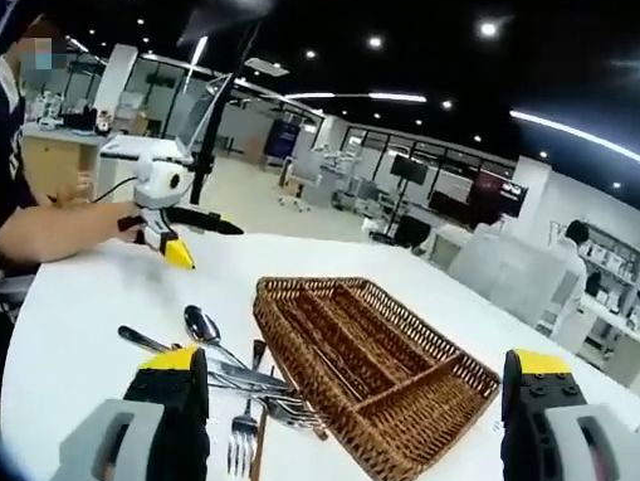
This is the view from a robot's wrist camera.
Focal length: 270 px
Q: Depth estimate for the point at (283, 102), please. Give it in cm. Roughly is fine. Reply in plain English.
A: The point at (283, 102) sits 548 cm from the camera.
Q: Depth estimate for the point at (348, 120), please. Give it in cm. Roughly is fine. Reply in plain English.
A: The point at (348, 120) sits 564 cm from the camera.
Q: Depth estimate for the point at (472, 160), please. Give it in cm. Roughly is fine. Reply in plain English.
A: The point at (472, 160) sits 462 cm from the camera.
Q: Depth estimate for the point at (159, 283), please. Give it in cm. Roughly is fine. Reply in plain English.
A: The point at (159, 283) sits 38 cm from the camera.
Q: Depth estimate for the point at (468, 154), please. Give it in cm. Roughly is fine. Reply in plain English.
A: The point at (468, 154) sits 468 cm from the camera.
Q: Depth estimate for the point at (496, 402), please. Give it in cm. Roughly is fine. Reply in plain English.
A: The point at (496, 402) sits 32 cm from the camera.
